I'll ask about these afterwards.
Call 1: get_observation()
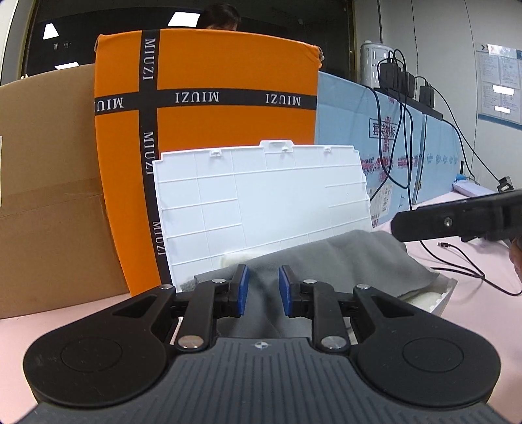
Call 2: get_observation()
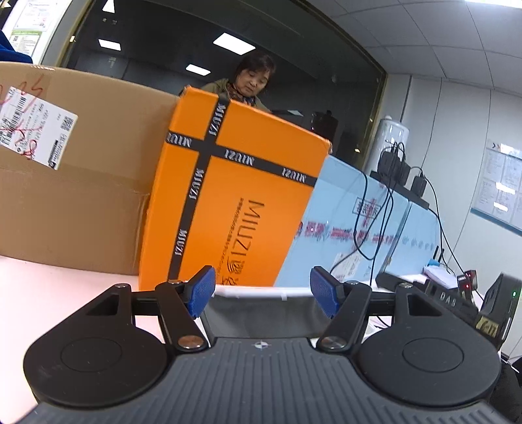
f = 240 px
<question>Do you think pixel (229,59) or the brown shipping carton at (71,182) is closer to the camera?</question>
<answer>the brown shipping carton at (71,182)</answer>
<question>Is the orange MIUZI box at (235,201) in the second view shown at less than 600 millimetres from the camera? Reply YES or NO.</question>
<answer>YES</answer>
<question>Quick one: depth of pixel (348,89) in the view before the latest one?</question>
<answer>approx. 317 millimetres</answer>
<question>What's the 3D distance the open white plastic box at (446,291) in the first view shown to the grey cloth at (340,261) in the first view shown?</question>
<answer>approx. 99 millimetres</answer>
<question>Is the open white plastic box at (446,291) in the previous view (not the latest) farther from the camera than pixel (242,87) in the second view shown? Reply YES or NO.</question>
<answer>NO</answer>
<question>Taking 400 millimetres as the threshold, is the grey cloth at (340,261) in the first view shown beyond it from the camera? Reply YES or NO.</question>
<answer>NO</answer>
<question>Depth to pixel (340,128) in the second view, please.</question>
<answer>approx. 3127 millimetres</answer>
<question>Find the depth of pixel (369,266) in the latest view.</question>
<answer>approx. 653 millimetres</answer>
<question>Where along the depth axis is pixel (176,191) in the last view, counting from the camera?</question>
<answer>approx. 268 millimetres</answer>
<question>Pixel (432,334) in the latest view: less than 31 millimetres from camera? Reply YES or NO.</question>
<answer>NO</answer>
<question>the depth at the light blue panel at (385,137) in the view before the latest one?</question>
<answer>approx. 421 millimetres</answer>
